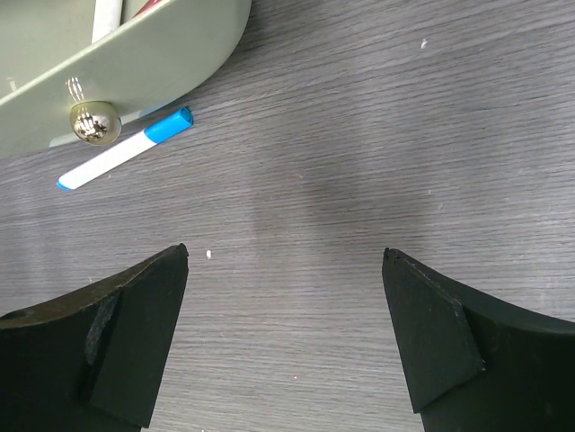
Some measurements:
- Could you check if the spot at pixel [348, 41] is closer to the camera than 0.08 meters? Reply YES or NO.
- NO
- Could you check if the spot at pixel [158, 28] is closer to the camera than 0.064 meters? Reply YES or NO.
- NO
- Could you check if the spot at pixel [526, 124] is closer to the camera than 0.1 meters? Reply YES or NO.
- NO
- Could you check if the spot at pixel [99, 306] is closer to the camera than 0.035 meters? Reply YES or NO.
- NO
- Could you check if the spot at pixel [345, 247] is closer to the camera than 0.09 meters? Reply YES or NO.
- NO
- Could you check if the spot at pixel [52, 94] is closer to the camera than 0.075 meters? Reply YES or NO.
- NO
